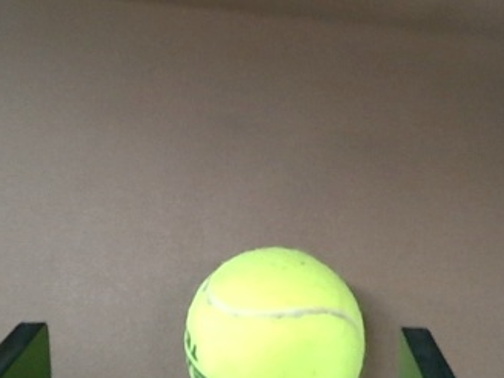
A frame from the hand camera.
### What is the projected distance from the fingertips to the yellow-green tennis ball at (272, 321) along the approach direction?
about 3.2 cm

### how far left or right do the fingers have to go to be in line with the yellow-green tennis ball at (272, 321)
1.3 cm right

